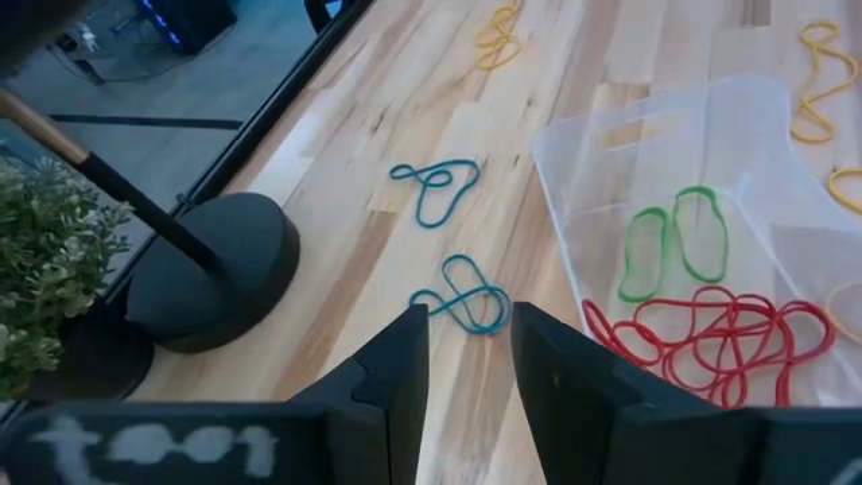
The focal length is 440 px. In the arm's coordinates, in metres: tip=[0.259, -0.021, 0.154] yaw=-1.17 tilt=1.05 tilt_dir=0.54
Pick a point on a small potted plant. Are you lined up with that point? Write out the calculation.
Small potted plant: pixel (76, 356)
Spot straight below the gripper: (524, 471)
Error right in the picture ≈ -0.291 m
Error up in the picture ≈ 0.075 m
Picture right, in the arm's axes = (cos(yaw), sin(yaw)) = (cos(-1.17), sin(-1.17)) = (0.390, -0.921)
Picture up, in the arm's axes = (-sin(yaw), cos(yaw)) = (0.921, 0.390)
Move = error right · picture right + error up · picture up = -0.291 · (0.390, -0.921) + 0.075 · (0.921, 0.390) = (-0.044, 0.297) m
Goal = tip + move = (0.259, -0.021) + (-0.044, 0.297) = (0.215, 0.276) m
Length of the move = √((-0.044)² + 0.297²) = 0.300 m
Lined up (within 0.02 m)? 0.300 ≥ 0.02, so no
